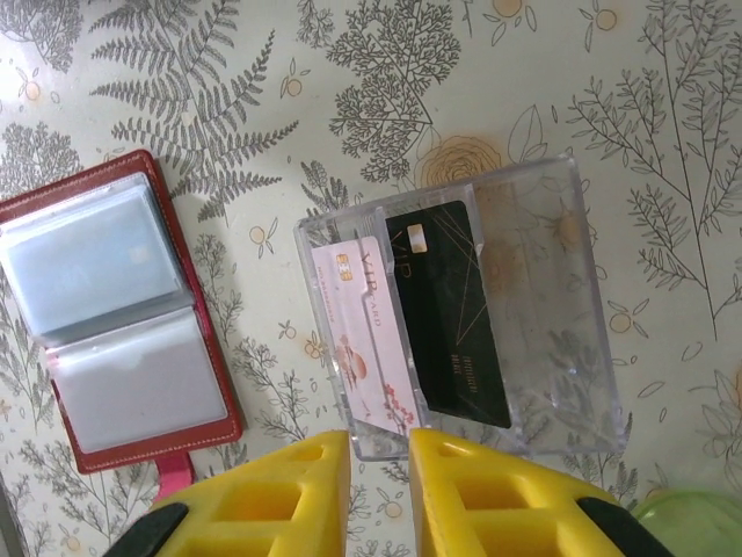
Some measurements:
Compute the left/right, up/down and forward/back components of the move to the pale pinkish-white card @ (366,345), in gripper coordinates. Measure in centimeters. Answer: left by 0.4, down by 3.8 and forward by 9.6
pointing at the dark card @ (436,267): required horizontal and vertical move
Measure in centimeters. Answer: right by 2.3 and up by 0.3
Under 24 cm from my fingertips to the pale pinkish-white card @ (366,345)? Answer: Yes
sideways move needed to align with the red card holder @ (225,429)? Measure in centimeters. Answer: left by 7.9
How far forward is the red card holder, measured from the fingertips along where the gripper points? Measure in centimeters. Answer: 11.3
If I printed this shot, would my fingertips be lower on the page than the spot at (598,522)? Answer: No
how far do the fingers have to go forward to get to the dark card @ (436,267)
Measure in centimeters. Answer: 8.8
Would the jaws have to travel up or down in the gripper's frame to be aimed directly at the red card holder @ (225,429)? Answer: down
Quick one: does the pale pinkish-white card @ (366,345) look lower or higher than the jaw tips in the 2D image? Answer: Higher
